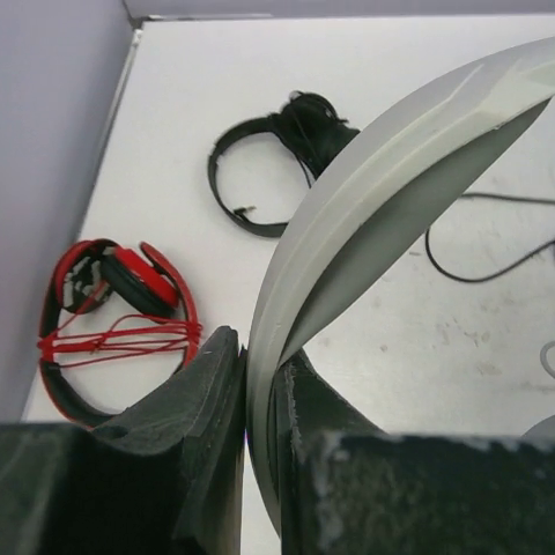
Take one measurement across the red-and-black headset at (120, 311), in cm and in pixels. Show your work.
Physical size: about 17.6 cm
Edge pixels: (40, 367), (177, 272)
Size in pixels = sqrt((177 - 40)^2 + (367 - 272)^2) = 167 px
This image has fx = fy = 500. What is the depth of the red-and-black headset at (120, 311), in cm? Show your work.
Depth = focal length * physical size / size in pixels = 500 * 17.6 / 167 = 52.7 cm
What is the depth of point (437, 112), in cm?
9.5
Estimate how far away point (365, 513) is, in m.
0.031
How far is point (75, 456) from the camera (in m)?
0.034
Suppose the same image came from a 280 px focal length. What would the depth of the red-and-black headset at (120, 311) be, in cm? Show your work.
Depth = focal length * physical size / size in pixels = 280 * 17.6 / 167 = 29.5 cm
